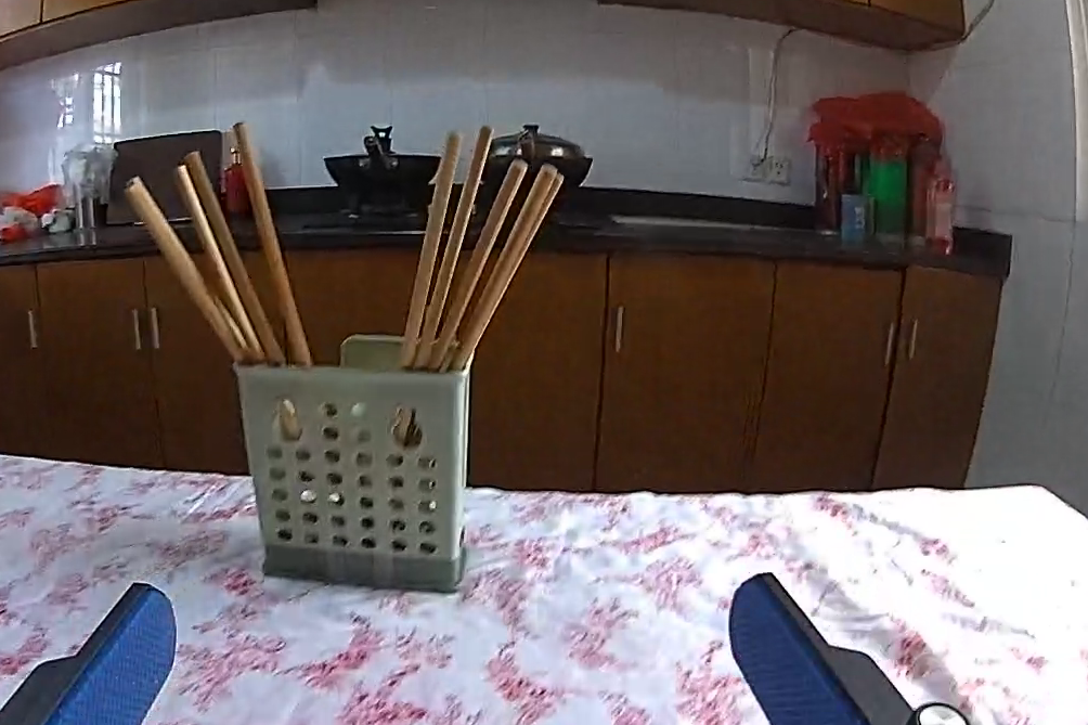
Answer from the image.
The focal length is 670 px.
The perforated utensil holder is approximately 131 millimeters in width.
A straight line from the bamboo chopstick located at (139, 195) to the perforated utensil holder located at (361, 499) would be 215 millimeters long.
